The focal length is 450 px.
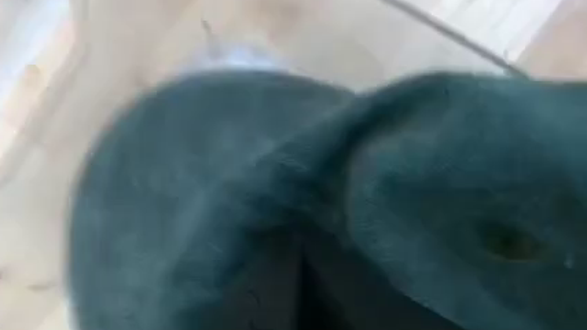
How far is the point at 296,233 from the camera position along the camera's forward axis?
103mm

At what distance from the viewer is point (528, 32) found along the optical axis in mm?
224

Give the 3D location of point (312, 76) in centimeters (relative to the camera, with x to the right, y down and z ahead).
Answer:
(0.9, -4.2, 21.3)

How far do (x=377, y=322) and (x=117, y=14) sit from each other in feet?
0.649

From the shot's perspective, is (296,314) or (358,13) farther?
(358,13)

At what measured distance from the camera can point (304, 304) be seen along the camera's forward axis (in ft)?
0.279

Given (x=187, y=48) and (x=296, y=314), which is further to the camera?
(x=187, y=48)

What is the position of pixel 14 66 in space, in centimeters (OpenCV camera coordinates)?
(-13.4, -4.7, 20.0)

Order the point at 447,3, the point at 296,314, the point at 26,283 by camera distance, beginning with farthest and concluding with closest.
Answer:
the point at 447,3, the point at 26,283, the point at 296,314

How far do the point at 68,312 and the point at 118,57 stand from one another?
12.2 cm

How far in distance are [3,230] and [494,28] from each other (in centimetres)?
25.2

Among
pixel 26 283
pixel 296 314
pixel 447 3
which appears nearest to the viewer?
pixel 296 314

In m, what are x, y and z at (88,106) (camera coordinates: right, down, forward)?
(-0.098, -0.028, 0.203)

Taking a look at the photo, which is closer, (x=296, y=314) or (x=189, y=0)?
(x=296, y=314)

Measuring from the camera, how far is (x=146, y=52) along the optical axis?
20.7 centimetres

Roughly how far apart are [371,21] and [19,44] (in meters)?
0.170

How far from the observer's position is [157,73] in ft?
0.678

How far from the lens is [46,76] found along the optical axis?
202 mm

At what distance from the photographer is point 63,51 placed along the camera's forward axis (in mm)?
203

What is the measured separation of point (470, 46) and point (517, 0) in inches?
1.29

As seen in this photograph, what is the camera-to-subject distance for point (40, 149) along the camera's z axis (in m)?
0.199

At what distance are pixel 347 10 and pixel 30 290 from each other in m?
0.199

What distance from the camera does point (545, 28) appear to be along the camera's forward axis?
22.5 cm
